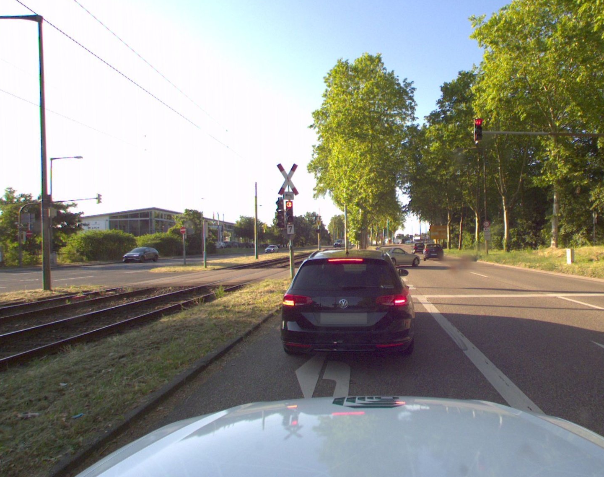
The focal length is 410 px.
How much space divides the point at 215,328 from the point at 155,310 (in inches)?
189

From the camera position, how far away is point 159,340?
6473 millimetres

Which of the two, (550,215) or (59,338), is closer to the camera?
(59,338)

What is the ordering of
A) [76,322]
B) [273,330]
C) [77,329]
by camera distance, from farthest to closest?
1. [76,322]
2. [77,329]
3. [273,330]

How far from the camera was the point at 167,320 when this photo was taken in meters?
8.30

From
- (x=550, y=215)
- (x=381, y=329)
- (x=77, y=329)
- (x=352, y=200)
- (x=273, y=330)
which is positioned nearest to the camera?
(x=381, y=329)

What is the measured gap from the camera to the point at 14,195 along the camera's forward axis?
43.6 metres

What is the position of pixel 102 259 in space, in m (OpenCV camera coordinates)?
(-23.11, 2.44, 52.27)

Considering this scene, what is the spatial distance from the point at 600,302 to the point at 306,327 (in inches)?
335

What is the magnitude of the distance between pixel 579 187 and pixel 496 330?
34.4m

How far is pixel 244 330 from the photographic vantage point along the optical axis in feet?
23.1

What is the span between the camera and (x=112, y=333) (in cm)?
829

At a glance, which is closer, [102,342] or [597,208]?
[102,342]

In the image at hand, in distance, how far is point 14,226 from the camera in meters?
40.7

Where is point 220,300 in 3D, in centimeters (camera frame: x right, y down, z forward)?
(-198, 158, 1085)

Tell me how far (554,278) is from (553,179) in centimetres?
1488

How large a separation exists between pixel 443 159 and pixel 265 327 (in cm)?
4368

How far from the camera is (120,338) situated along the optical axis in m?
6.83

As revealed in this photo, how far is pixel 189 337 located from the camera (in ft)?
21.2

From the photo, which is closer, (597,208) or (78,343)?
(78,343)

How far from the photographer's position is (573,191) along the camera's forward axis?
31.8 m

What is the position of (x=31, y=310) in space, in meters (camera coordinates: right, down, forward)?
(-7.39, 1.99, 12.61)

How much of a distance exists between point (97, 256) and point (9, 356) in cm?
4722
